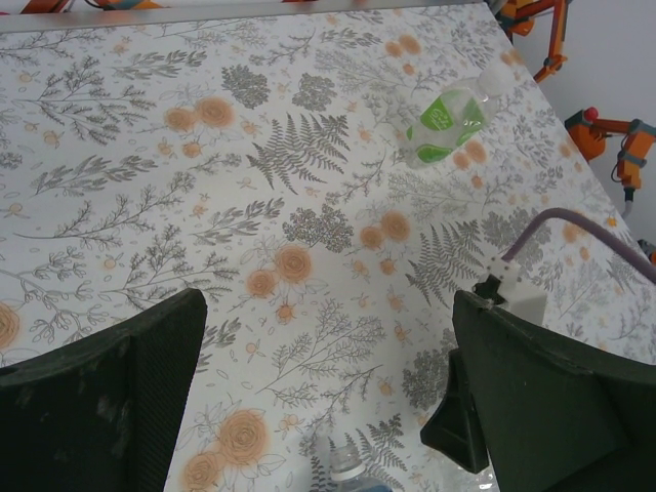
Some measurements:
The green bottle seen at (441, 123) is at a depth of 47.3 centimeters.
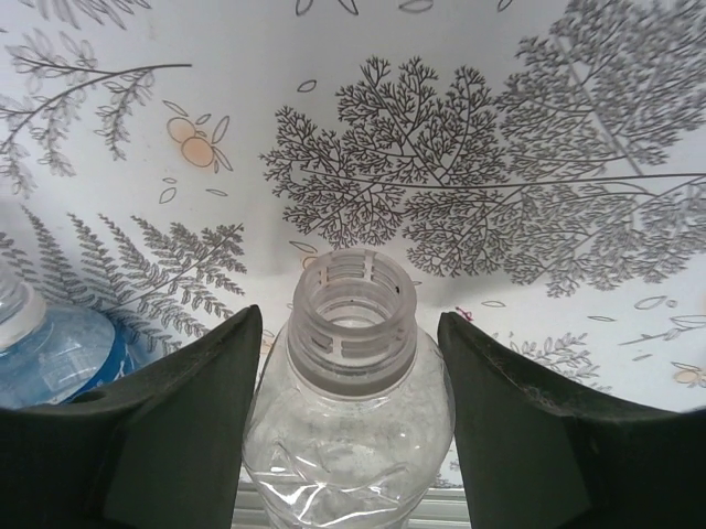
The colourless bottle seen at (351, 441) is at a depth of 11.6 centimeters.
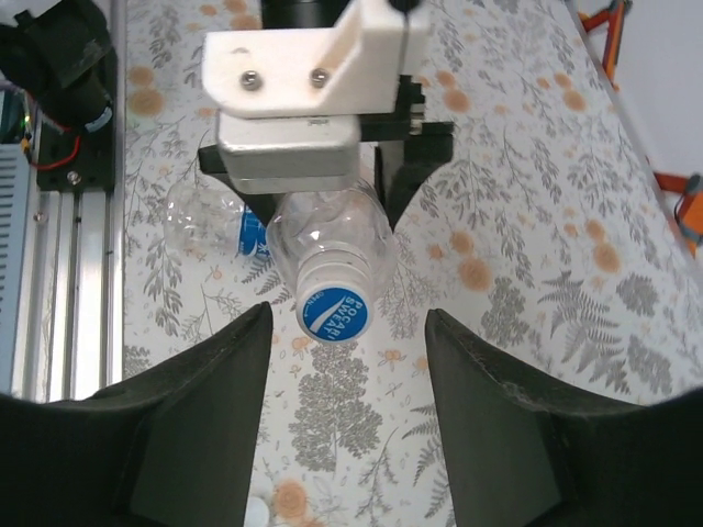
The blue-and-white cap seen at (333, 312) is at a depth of 16.2 centimeters.
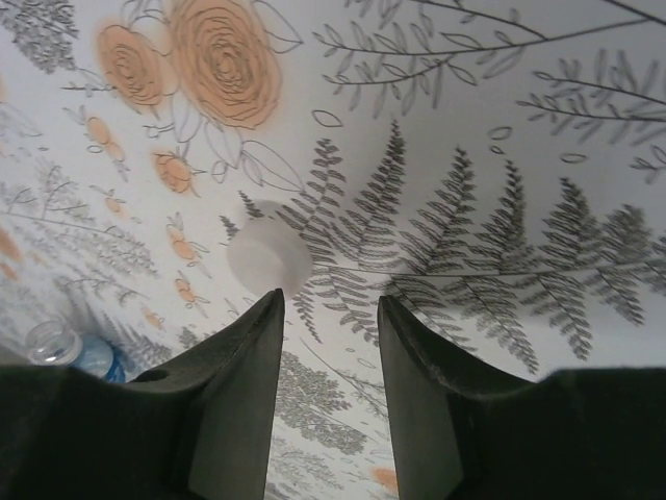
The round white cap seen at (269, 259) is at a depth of 16.0 centimeters.
